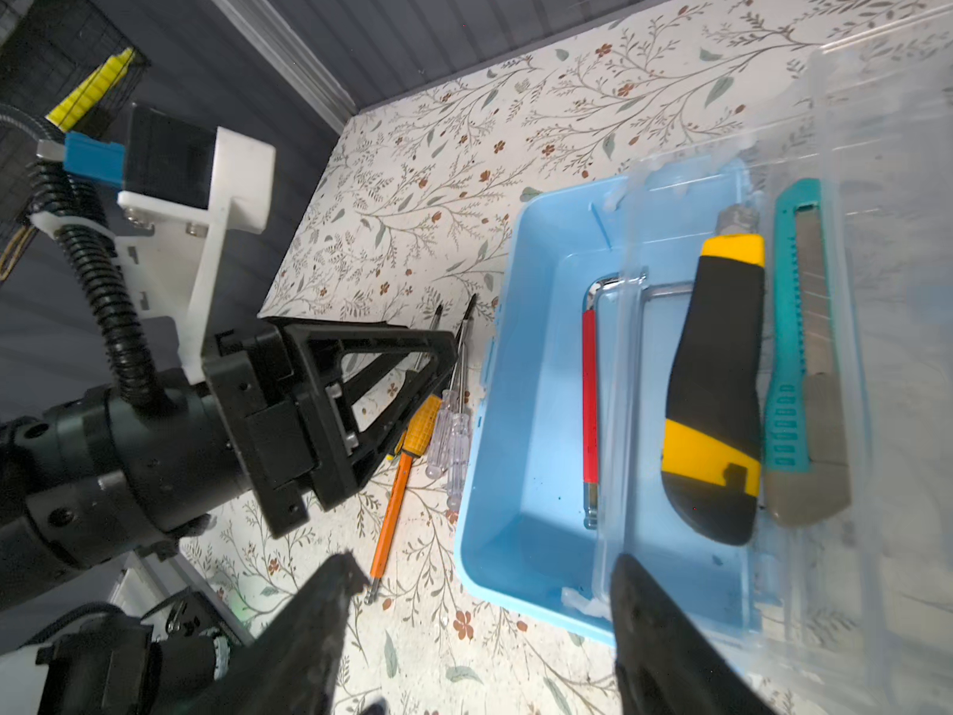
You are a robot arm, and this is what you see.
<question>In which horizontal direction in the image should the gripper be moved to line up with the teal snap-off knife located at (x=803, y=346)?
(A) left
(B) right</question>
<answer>B</answer>
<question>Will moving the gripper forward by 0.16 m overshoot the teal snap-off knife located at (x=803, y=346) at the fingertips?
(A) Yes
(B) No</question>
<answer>A</answer>
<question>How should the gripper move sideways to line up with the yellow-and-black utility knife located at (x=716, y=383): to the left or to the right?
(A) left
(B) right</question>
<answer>B</answer>
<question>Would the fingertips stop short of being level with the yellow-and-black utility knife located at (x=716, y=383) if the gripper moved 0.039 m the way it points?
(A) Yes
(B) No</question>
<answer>A</answer>
